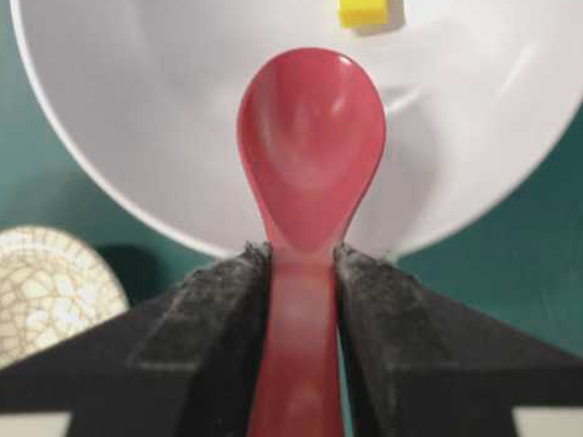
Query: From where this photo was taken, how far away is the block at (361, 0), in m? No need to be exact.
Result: About 0.24 m.
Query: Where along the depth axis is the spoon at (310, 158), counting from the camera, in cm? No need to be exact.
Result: About 20 cm.
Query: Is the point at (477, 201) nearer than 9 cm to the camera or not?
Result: Nope.
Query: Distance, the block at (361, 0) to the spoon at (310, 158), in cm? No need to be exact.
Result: About 7 cm.
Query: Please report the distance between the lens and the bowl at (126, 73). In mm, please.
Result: About 230 mm.
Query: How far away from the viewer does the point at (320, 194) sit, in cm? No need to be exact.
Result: About 18 cm.
